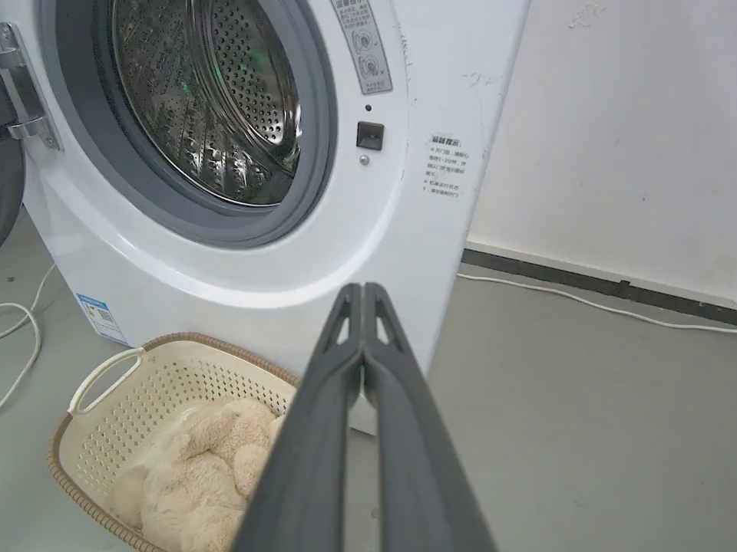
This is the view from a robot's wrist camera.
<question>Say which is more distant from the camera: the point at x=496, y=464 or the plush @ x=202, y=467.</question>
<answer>The point at x=496, y=464</answer>
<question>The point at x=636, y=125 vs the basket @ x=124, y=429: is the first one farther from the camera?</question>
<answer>Yes</answer>
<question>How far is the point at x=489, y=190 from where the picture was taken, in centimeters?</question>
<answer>84.4 cm</answer>
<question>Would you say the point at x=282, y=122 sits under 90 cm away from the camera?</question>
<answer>Yes</answer>
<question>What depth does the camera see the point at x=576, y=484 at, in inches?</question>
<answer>22.7 in</answer>
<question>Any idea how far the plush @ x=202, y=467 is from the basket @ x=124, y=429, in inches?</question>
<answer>6.8 in</answer>
